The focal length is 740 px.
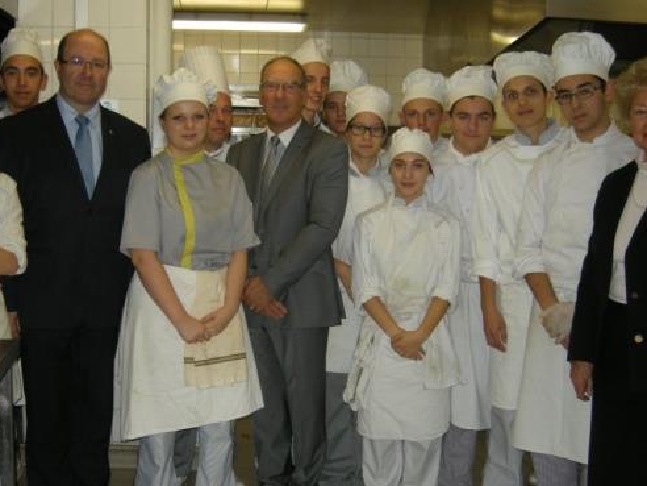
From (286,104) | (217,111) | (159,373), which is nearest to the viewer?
(159,373)

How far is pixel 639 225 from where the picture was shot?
1811 millimetres

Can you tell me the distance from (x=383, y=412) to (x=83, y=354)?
1.01 meters

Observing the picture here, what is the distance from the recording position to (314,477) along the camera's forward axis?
8.52ft

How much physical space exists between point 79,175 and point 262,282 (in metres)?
0.69

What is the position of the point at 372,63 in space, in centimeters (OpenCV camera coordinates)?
(45, -163, 676)

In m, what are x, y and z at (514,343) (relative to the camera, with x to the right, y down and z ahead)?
(0.61, 0.32, 2.36)

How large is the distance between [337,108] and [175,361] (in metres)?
1.49

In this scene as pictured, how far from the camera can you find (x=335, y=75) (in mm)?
3312

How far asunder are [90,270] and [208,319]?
484 mm

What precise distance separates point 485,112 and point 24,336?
1.77 m

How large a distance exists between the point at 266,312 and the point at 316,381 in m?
0.30

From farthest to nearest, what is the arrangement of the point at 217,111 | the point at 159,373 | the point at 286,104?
the point at 217,111
the point at 286,104
the point at 159,373

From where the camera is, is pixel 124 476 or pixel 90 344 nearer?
pixel 90 344

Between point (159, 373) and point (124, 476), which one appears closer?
point (159, 373)

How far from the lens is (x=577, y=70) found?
84.6 inches

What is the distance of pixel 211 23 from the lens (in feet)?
20.5

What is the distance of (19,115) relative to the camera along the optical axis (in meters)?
2.44

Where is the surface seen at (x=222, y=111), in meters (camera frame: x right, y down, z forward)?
(-0.42, -0.55, 3.05)

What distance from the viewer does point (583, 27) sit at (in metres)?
3.53

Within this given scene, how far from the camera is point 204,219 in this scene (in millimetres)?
2195

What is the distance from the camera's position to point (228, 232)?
2.23 meters

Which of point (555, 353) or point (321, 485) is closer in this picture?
point (555, 353)
